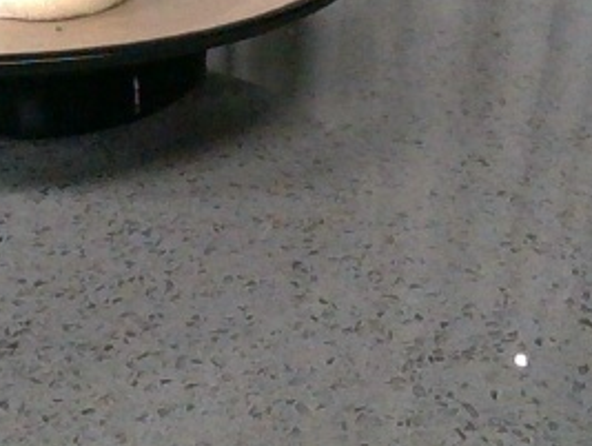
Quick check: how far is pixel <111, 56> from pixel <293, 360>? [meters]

Around 0.079m.

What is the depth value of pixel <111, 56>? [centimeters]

Around 19.7cm.

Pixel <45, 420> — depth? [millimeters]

Around 169mm.

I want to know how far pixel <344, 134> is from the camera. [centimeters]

Around 27.1cm.

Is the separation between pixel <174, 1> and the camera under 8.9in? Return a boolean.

False

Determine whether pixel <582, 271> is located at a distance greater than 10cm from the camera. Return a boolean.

True

